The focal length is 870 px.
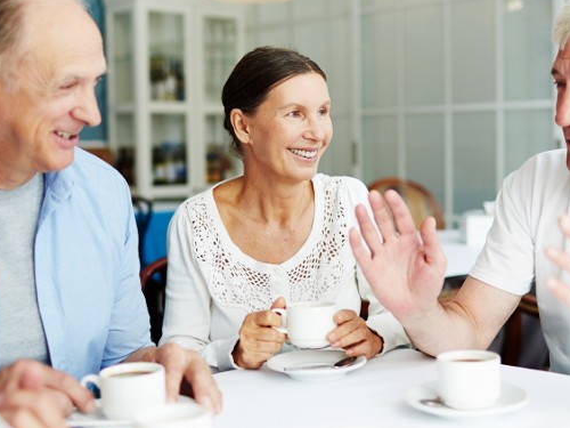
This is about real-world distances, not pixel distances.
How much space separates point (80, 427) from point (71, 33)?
0.62 metres

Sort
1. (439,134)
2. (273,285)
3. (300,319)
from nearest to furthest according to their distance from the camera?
(300,319), (273,285), (439,134)

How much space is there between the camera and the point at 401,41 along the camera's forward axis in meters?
5.53

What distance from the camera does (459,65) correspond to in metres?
5.21

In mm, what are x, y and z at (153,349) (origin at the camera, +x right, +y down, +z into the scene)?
(-219, 227, 1470)

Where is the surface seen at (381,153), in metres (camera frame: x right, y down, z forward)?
(0.64, -0.40, 5.77)

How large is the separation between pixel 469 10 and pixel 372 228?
404cm

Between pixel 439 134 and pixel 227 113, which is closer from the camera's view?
pixel 227 113

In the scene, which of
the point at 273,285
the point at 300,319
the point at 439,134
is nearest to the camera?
the point at 300,319

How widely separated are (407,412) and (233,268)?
0.76m

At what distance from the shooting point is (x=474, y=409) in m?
1.14

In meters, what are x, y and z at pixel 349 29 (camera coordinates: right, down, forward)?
(0.43, -1.25, 5.86)

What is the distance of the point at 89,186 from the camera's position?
1.61 metres

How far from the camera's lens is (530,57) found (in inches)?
189

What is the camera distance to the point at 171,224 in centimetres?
194

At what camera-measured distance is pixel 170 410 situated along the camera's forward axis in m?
0.98

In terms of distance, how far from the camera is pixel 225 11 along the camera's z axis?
6.45 metres

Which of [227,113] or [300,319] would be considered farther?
[227,113]

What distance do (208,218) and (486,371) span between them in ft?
3.04

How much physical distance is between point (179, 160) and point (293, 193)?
4.44 metres

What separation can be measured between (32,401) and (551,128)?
4.22m

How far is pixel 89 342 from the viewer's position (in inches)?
60.9

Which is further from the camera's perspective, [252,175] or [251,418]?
[252,175]
